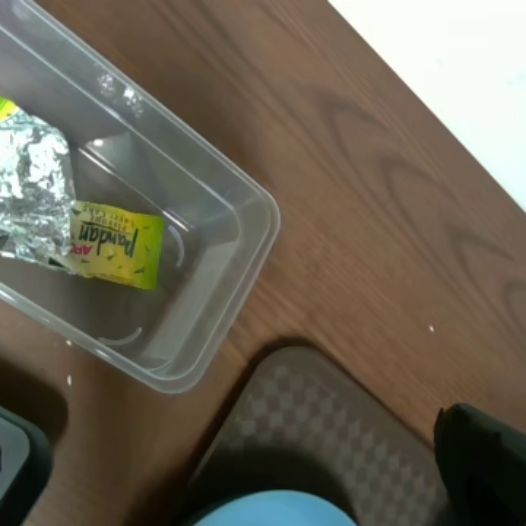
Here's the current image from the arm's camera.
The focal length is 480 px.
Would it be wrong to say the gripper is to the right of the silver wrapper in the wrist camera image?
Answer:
no
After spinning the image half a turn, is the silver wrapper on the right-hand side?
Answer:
yes
